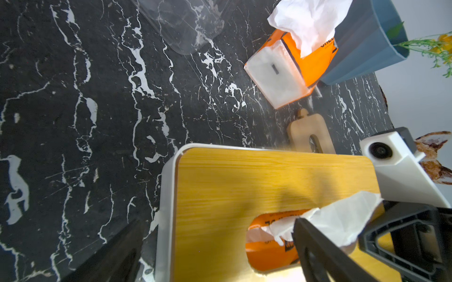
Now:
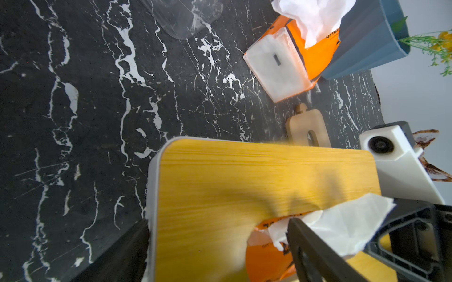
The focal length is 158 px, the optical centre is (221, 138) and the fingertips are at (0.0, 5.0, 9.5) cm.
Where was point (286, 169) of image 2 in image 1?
[281, 172]
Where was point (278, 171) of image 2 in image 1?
[275, 174]
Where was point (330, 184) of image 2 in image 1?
[324, 186]
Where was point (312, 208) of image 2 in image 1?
[307, 206]
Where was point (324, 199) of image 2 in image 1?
[319, 199]
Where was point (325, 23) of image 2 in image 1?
[320, 33]
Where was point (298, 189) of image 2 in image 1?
[293, 190]
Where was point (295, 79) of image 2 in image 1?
[293, 86]
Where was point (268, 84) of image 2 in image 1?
[268, 92]
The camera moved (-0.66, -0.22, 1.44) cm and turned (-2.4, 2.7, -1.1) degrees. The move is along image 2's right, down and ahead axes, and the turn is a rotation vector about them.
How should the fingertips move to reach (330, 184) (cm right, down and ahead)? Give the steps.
In image 1: (324, 186)
Lens distortion: small
Without the rotation = (324, 186) rotated by (2.4, -2.7, 1.1) degrees = (312, 179)
Disparity in x = 312 - 330 = -18 px
Pixels from centre = 312 - 221 = 91 px
Depth = (focal length · move right - pixels from centre · move ahead) / disparity = (158 · (-0.66) - 91 · 1.44) / (-18) = (-104.28 - 131.04) / (-18) = -235.32 / (-18) = 13.1 cm
Right of the camera ≈ 9.1 cm
Down from the camera ≈ 3.6 cm
Offset = (right, down, depth) - fingertips = (9.1, 3.6, 13.1) - (0.0, 5.0, 9.5) = (9.1, -1.4, 3.6) cm
Would the fingertips close on that exact spot? no
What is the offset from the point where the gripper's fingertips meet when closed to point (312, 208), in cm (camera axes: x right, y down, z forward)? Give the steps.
In image 1: (307, 206)
Lens distortion: small
Without the rotation = (307, 206) rotated by (2.4, -2.7, 1.1) degrees = (295, 198)
Disparity in x = 295 - 312 = -17 px
Pixels from centre = 295 - 221 = 74 px
Depth = (focal length · move right - pixels from centre · move ahead) / disparity = (158 · (-0.66) - 74 · 1.44) / (-17) = (-104.28 - 106.56) / (-17) = -210.84 / (-17) = 12.4 cm
Right of the camera ≈ 7.2 cm
Down from the camera ≈ 5.2 cm
Offset = (right, down, depth) - fingertips = (7.2, 5.2, 12.4) - (0.0, 5.0, 9.5) = (7.2, 0.2, 2.9) cm
Would the fingertips close on that exact spot? no
